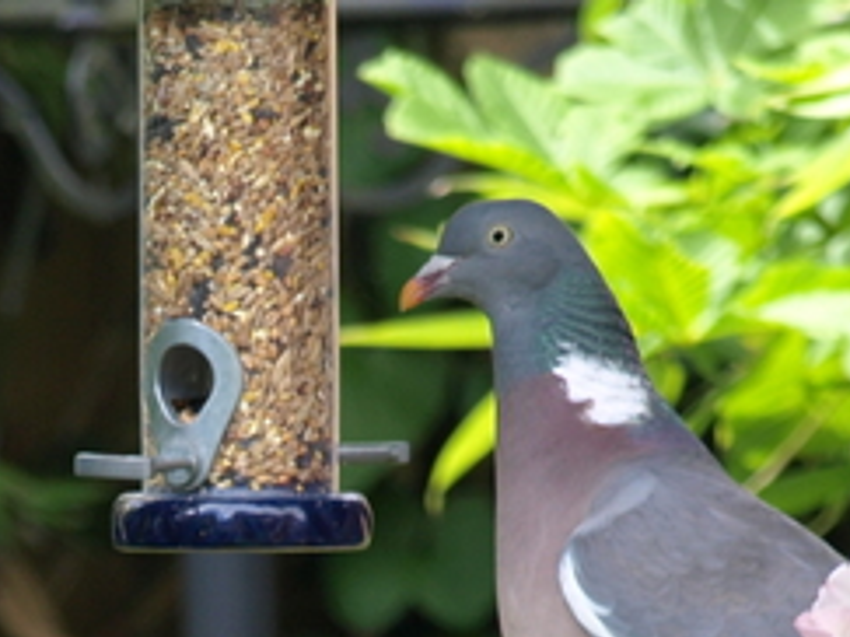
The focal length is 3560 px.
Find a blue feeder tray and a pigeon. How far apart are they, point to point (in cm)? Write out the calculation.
Blue feeder tray: at (239, 523), depth ≈ 122.4 cm
Pigeon: at (690, 579), depth ≈ 110.2 cm
Gap in the image plane ≈ 15.5 cm
Depth gap = 122.4 - 110.2 = 12.2 cm
Straight-line distance = √(gap in the image plane² + depth gap²) = √(15.5² + 12.2²) = 19.7 cm
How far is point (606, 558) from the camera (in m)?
1.11
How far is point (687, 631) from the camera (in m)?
1.09
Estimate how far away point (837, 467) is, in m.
1.62
